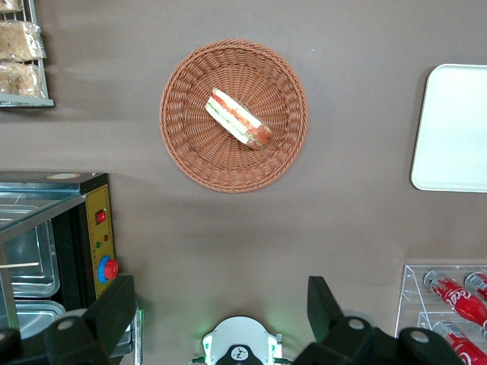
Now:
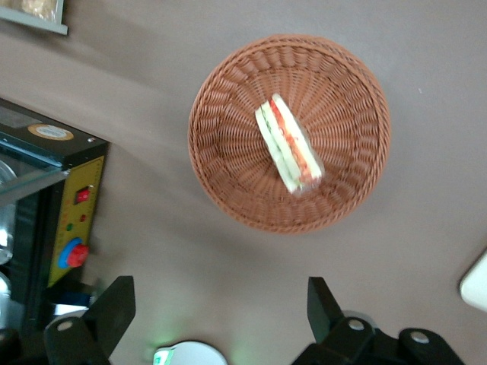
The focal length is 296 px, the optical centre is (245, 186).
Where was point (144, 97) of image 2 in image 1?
[123, 129]
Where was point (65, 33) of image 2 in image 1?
[52, 104]
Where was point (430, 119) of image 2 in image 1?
[329, 67]
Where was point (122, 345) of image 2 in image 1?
[173, 348]
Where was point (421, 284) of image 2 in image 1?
[383, 191]
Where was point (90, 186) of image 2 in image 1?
[104, 210]
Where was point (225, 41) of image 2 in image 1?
[167, 68]
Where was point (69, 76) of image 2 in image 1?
[64, 135]
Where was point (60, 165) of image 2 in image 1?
[78, 190]
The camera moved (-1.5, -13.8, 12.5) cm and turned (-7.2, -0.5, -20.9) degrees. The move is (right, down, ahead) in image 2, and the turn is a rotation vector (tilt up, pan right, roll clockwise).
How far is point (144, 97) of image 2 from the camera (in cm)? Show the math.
In image 1: (123, 129)
Lens distortion: small
Corrected for the turn = (123, 129) rotated by (7.2, 0.5, 20.9) degrees = (157, 49)
Disparity in y = 49 - 97 = -48 px
Pixels from centre = 49 - 186 = -137 px
Depth = (focal length · move down - pixels from centre · move ahead) / disparity = (296 · (-13.8) - (-137) · 12.5) / (-48) = (-4084.8 - (-1712.5)) / (-48) = -2372.3 / (-48) = 49.4 cm
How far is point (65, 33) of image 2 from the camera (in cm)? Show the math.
In image 1: (52, 104)
Lens distortion: small
Corrected for the turn = (52, 104) rotated by (7.2, 0.5, 20.9) degrees = (95, -4)
Disparity in y = -4 - 33 = -37 px
Pixels from centre = -4 - 186 = -190 px
Depth = (focal length · move down - pixels from centre · move ahead) / disparity = (296 · (-13.8) - (-190) · 12.5) / (-37) = (-4084.8 - (-2375)) / (-37) = -1709.8 / (-37) = 46.2 cm
